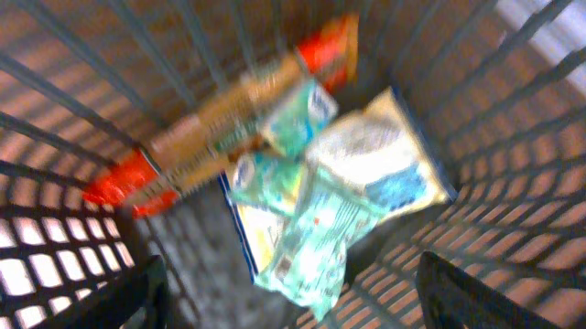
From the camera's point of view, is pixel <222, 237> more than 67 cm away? no
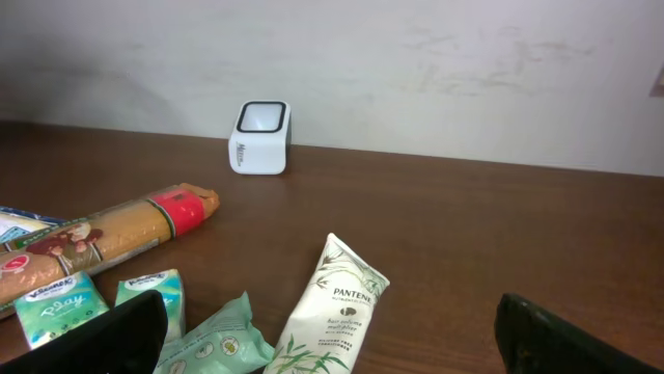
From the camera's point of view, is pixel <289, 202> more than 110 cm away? no
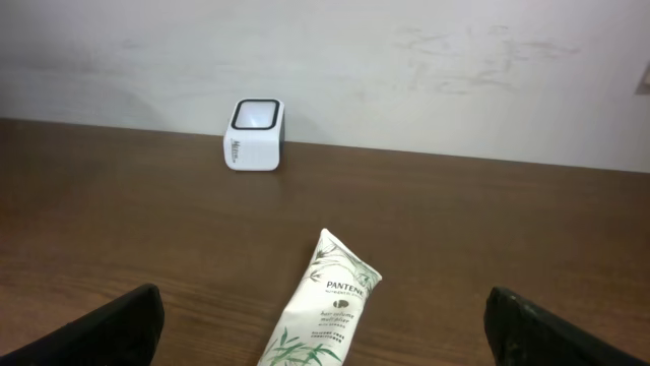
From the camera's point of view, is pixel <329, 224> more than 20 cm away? yes
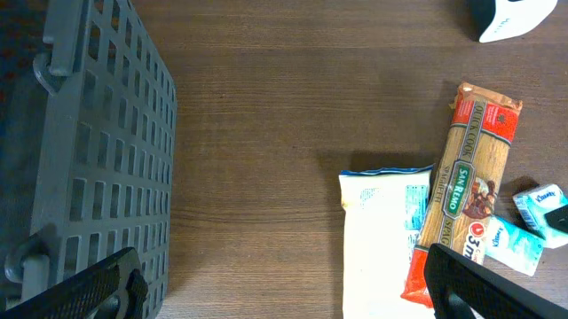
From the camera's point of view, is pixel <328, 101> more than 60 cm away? no
